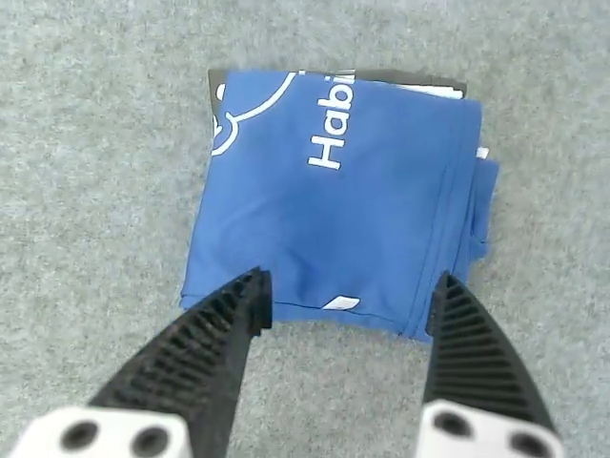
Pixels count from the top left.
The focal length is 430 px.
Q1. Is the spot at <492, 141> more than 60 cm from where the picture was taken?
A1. No

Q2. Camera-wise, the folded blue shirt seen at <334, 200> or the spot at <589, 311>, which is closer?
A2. The folded blue shirt seen at <334, 200>

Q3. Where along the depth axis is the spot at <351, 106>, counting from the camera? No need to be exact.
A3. 26 cm

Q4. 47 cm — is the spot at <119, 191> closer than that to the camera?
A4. Yes

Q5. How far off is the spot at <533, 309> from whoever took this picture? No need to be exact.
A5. 33 cm

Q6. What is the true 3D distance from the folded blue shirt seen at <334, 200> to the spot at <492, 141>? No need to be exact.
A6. 16 cm

